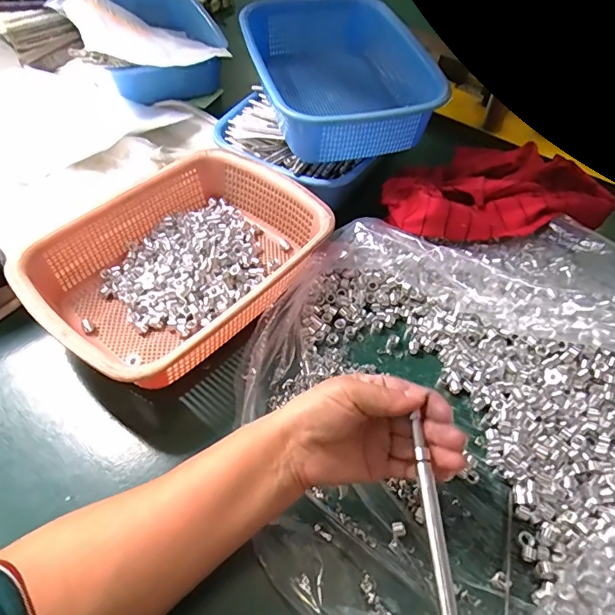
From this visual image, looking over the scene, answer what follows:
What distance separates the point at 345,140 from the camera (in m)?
0.53

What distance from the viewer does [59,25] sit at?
0.86 m

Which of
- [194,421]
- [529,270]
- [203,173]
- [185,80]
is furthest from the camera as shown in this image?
[185,80]

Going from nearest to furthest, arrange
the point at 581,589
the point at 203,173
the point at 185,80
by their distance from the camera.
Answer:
the point at 581,589 < the point at 203,173 < the point at 185,80

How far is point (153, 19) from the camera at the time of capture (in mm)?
876

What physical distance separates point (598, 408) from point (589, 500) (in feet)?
0.27

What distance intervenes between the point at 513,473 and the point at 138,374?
330 mm

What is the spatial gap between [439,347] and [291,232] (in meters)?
0.22

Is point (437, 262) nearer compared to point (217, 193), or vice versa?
point (437, 262)

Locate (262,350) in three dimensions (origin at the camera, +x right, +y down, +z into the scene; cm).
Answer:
(-4.5, 4.3, 46.9)

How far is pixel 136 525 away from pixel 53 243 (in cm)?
30.1

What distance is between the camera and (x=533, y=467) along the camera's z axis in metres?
0.41

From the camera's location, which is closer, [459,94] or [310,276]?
[310,276]

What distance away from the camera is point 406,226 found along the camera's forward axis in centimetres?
53.1

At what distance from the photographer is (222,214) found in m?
0.58

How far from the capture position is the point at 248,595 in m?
0.35

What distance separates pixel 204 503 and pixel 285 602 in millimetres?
106

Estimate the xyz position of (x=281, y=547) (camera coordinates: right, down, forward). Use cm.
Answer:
(-2.0, 19.1, 37.2)

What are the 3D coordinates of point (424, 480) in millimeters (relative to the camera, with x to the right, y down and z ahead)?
(81, 120, 323)

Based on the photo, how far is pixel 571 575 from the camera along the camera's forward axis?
0.36 m

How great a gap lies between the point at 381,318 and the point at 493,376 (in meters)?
0.13

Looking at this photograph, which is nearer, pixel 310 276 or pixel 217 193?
pixel 310 276

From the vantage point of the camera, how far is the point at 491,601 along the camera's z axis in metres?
0.36
